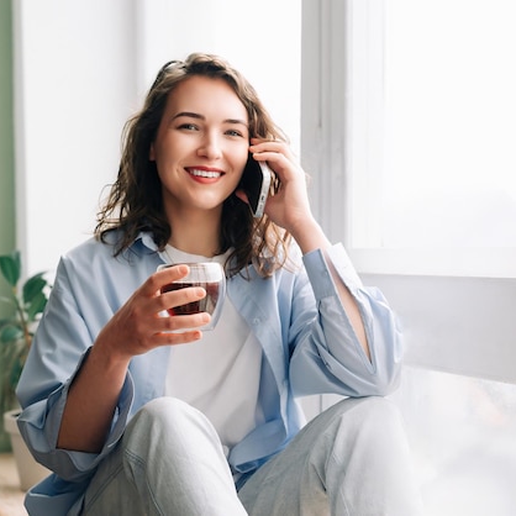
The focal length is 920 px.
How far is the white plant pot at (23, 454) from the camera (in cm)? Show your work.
Endpoints: (14, 408), (35, 485)
Actual size ≈ 21.0 cm
Size in pixels = √((35 − 14)² + (485 − 408)²) = 80 px
Distance from the camera = focal length × actual size / size in pixels = 920 × 21.0 / 80 = 241.5 cm
